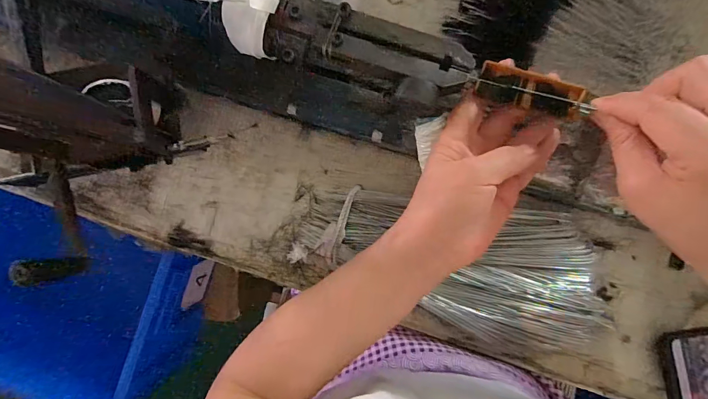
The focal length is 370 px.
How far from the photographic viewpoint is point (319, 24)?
10.88 inches

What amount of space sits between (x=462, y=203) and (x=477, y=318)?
0.214m

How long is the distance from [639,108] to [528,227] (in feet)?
0.645

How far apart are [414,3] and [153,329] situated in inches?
25.17

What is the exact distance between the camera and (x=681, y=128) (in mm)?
193

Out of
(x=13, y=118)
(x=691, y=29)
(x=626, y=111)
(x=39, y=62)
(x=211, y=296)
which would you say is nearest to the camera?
(x=626, y=111)

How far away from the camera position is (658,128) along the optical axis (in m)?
0.202

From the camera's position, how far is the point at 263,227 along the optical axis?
16.75 inches

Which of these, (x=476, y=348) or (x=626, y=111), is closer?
(x=626, y=111)

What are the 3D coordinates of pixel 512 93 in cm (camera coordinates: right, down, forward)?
(11.7, -7.9, 27.2)

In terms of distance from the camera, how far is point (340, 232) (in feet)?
1.271

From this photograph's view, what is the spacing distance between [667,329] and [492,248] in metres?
0.211

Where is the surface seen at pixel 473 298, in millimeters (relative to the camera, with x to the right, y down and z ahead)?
(128, 106, 396)

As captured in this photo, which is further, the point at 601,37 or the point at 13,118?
the point at 601,37

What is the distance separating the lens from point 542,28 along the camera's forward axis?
1.257ft

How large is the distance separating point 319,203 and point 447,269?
7.53 inches

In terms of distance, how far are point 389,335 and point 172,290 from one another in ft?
1.432

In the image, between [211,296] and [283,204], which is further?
[211,296]

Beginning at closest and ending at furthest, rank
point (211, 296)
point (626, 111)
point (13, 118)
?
point (626, 111) < point (13, 118) < point (211, 296)

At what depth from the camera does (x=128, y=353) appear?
1.907ft

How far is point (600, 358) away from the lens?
0.389 metres

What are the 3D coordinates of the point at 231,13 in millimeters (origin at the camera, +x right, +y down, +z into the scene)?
(-89, -136, 270)

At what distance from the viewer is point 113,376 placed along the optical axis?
56.8cm
